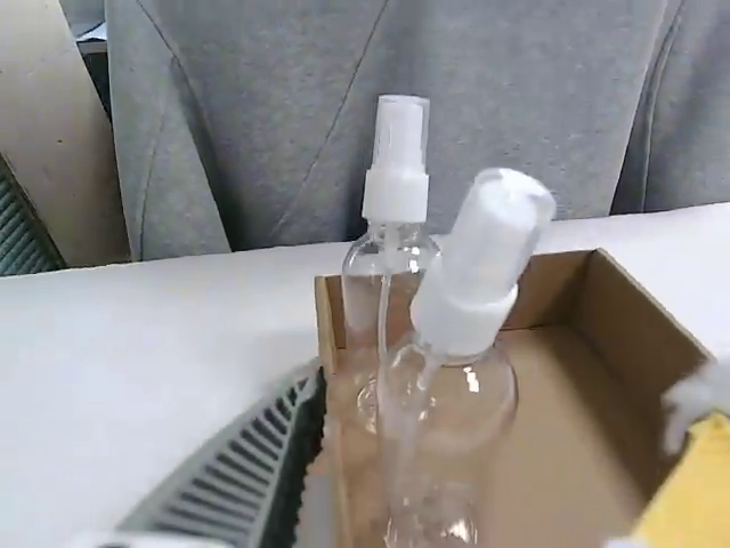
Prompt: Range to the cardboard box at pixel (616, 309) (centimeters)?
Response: 25.5 centimeters.

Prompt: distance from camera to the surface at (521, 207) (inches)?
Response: 4.5 inches.

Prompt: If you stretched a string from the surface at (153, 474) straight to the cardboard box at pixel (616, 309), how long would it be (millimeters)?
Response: 231 millimeters.

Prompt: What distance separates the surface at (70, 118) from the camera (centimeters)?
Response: 101.7 centimeters.

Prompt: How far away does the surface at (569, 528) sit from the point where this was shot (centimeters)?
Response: 20.2 centimeters.

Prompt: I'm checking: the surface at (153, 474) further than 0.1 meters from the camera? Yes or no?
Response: Yes.

